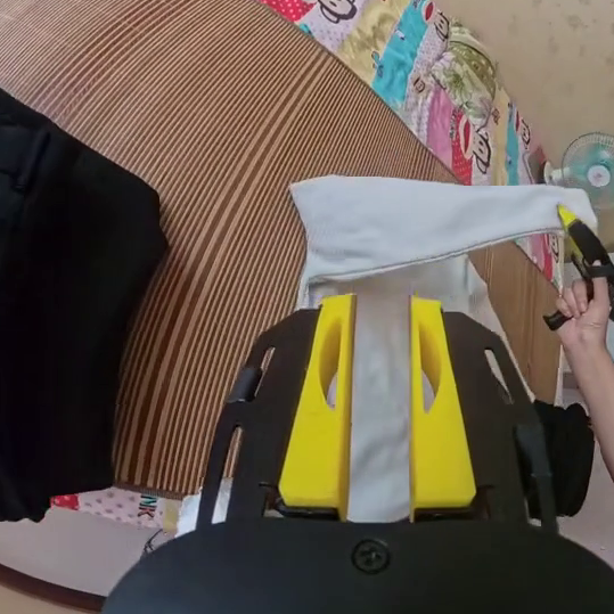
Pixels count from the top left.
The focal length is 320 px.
The point at (407, 59) farther than the point at (300, 123) by? Give it in cm. Answer: about 20.6 cm
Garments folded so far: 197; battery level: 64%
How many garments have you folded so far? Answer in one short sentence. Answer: I have folded 197 garments so far.
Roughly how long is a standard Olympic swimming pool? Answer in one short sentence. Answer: An Olympic swimming pool is 50 metres long.
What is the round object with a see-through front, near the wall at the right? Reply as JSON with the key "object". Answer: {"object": "electric fan"}
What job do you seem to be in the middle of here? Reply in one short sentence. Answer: A piece of white clothing is being folded or spread out on a bed.
Tell me which of the point at (407, 93) and the striped mat at pixel (177, 123) sits nearer to the lens. Answer: the striped mat at pixel (177, 123)
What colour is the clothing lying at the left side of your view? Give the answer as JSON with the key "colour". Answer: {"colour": "black"}
